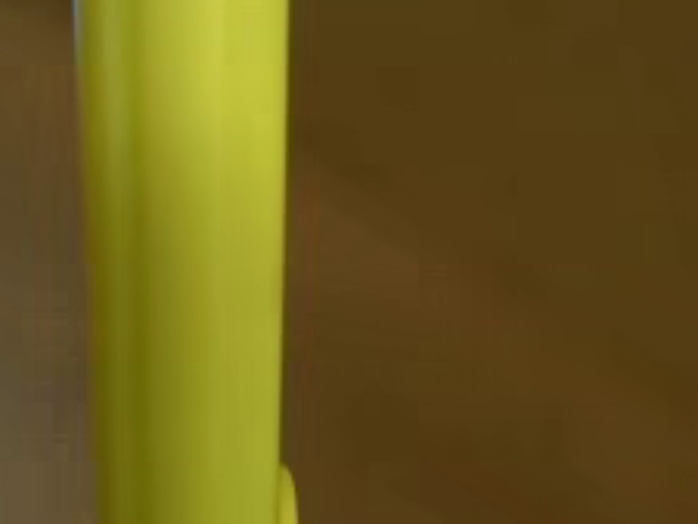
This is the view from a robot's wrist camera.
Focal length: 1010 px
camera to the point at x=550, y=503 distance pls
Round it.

The camera is 52 centimetres from the point at x=550, y=503.

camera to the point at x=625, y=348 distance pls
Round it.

The camera is 58 centimetres from the point at x=625, y=348.

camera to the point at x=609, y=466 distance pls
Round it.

The camera is 56 centimetres from the point at x=609, y=466.

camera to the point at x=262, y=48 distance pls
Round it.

The camera is 6 centimetres from the point at x=262, y=48.

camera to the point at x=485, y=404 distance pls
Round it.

The camera is 52 centimetres from the point at x=485, y=404.

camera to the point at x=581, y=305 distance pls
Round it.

The camera is 56 centimetres from the point at x=581, y=305.

